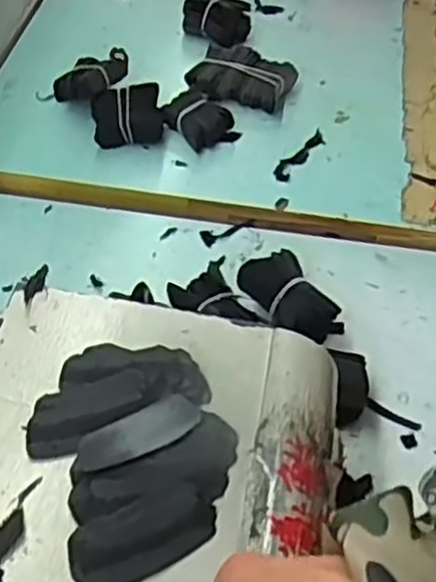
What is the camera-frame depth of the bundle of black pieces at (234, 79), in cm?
84.5
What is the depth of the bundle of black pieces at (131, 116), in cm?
81.9
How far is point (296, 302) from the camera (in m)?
0.606
